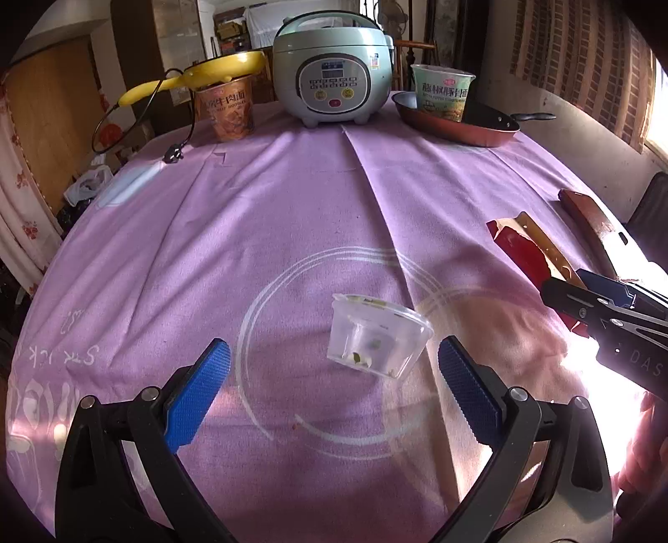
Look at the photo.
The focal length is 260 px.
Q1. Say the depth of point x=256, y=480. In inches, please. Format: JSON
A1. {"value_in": 3.8}

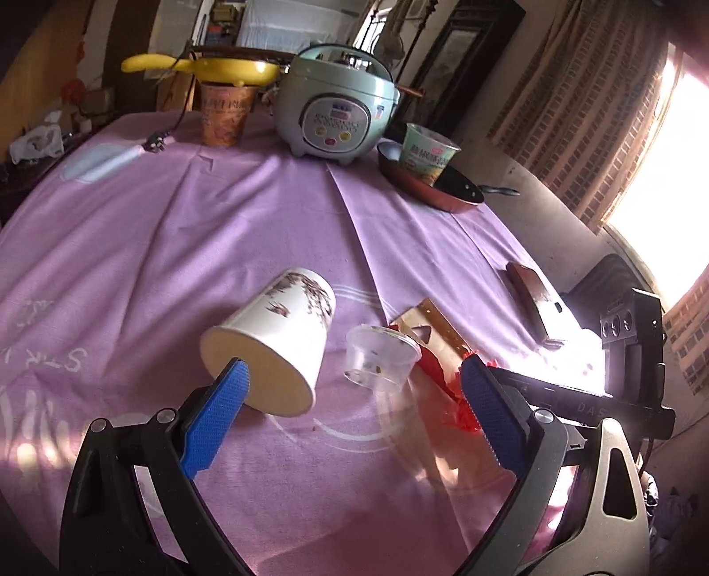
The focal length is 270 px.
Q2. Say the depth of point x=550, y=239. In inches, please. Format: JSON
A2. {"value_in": 40.3}

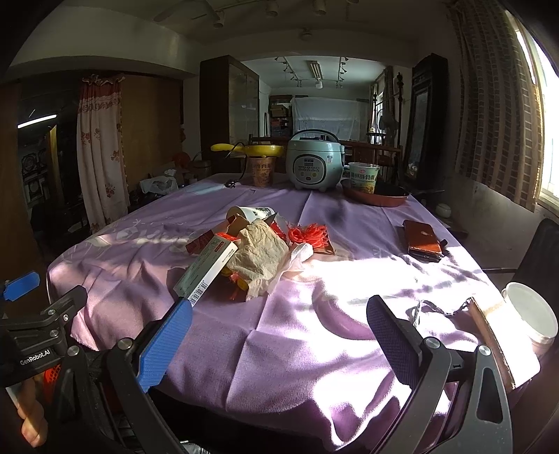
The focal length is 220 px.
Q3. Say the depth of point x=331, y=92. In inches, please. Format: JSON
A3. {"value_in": 164.1}

